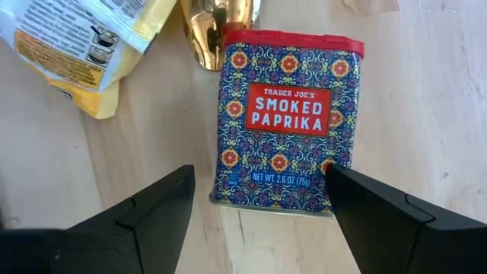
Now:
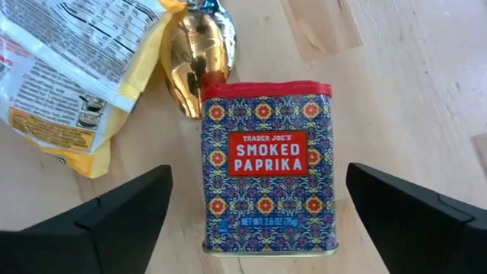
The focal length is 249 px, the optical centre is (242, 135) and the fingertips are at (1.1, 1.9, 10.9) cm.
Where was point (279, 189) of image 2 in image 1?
[295, 148]
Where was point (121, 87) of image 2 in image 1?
[136, 24]
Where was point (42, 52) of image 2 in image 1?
out of view
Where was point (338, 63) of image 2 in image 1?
[371, 27]
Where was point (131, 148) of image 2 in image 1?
[140, 94]
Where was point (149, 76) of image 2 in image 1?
[167, 17]
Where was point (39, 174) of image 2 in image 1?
[43, 109]
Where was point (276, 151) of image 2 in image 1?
[297, 108]
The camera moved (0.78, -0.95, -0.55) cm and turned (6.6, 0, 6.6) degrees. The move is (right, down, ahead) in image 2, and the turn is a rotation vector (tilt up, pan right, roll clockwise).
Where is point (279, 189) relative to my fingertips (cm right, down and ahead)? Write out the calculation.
Same point in image 1: (295, 148)
Lens distortion: small
With the camera's turn undone = (295, 148) rotated by (-6.6, 0, -6.6) degrees = (298, 171)
Disparity in x = 298 - 279 = 19 px
Pixels from centre = 298 - 242 = 56 px
Depth = (focal length * move right - pixels from centre * move ahead) / disparity = (249 * 0.78 - 56 * (-0.55)) / 19 = (194.22 - (-30.8)) / 19 = 225.02 / 19 = 11.8 cm
Right of the camera = (x - centre x) * depth / focal length = (279 - 242) * 11.8 / 249 = 1.8 cm
Down from the camera = (y - centre y) * depth / focal length = (189 - 135) * 11.8 / 249 = 2.6 cm
From the fingertips = (right, down, depth) - fingertips = (1.8, 2.6, 11.8) - (1.1, 1.9, 10.9) = (0.7, 0.7, 0.9) cm
Between the fingers? maybe
